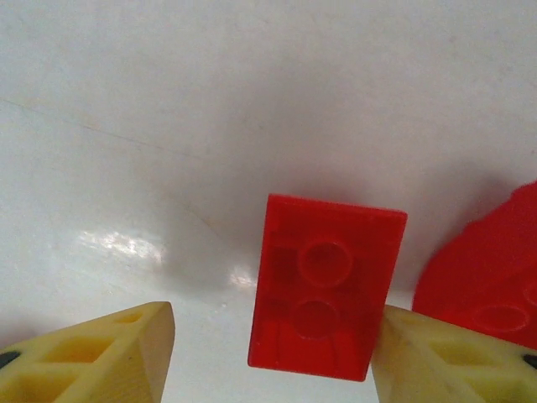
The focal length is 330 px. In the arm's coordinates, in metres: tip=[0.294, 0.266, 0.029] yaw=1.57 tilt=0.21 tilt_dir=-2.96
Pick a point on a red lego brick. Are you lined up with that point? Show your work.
Red lego brick: pixel (329, 255)
Spot straight below the gripper: (271, 319)
Error right in the picture ≈ 0.014 m
Error up in the picture ≈ 0.024 m
Picture right, in the arm's axes = (cos(yaw), sin(yaw)) = (cos(1.57), sin(1.57)) = (0.001, 1.000)
Picture up, in the arm's axes = (-sin(yaw), cos(yaw)) = (-1.000, 0.001)
Move = error right · picture right + error up · picture up = 0.014 · (0.001, 1.000) + 0.024 · (-1.000, 0.001) = (-0.024, 0.014) m
Target = tip + move = (0.294, 0.266) + (-0.024, 0.014) = (0.270, 0.280) m
Distance to move = √((-0.024)² + 0.014²) = 0.028 m
Lined up (within 0.02 m)? 0.028 ≥ 0.02, so no
